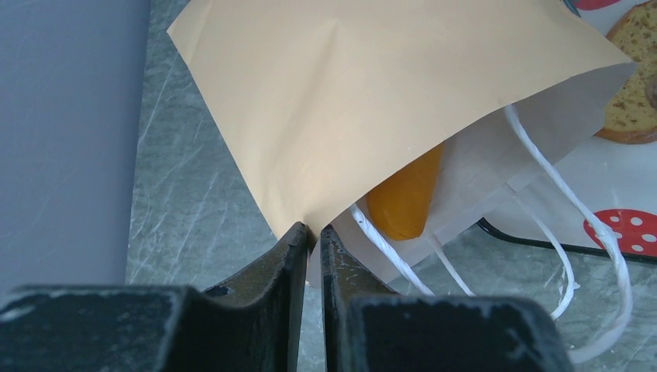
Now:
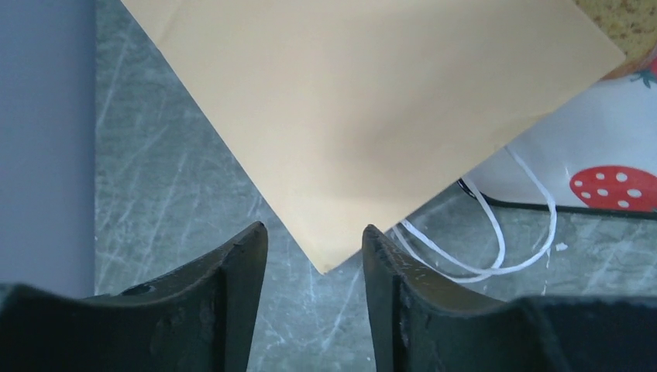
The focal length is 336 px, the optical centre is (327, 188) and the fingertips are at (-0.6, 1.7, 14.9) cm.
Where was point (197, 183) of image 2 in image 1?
[226, 200]
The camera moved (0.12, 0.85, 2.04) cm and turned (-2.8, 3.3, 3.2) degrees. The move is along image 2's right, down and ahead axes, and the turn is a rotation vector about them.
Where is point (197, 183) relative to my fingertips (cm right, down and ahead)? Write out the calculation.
Match in image 1: (226, 200)
Lens distortion: small
Corrected for the turn = (226, 200) rotated by (2.8, -3.3, -3.2) degrees = (205, 190)
Shift in x = 205 - 197 = 8 px, too small to triangulate
Estimated depth ≈ 37.6 cm
Right of the camera = (x - centre x) * depth / focal length = (197 - 327) * 37.6 / 336 = -14.5 cm
Down from the camera = (y - centre y) * depth / focal length = (183 - 188) * 37.6 / 336 = -0.6 cm
From the fingertips = (right, down, depth) - fingertips = (-14.5, -0.6, 37.6) - (-0.6, 1.7, 14.9) = (-13.9, -2.3, 22.7) cm
Is that point where the fingertips would close? no
